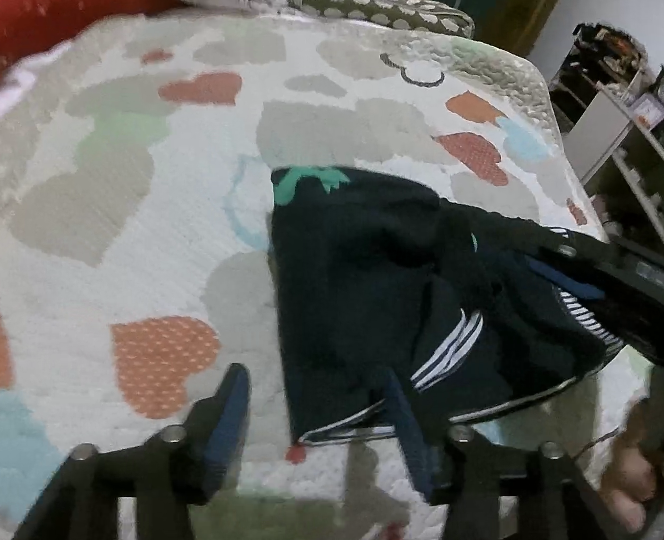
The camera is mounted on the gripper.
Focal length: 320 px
> Range to the surface at (165,230)? Measure in cm. Reply in plain English.
The distance between the lens and the surface at (165,230) is 18.2 cm.
> Find the depth of the surface at (336,445). Measure in cm. Reply in plain English.
The surface at (336,445) appears at a camera distance of 14.2 cm.
> Who's farther from the camera here, the surface at (92,152) or the surface at (502,440)? Reply in plain English.
Between the surface at (92,152) and the surface at (502,440), the object deeper in the scene is the surface at (92,152).
> Tell me if the surface at (382,362) is nearer to the camera than 20 cm. Return a boolean.
True
> How far is the surface at (219,220) from where the picture was taken? Measure in cm. Reply in plain English.
The distance between the lens and the surface at (219,220) is 19.4 cm.
> Estimate the camera's range to the surface at (321,224). Measure in cm. Reply in plain English.
From where the picture was taken, the surface at (321,224) is about 15.5 cm away.
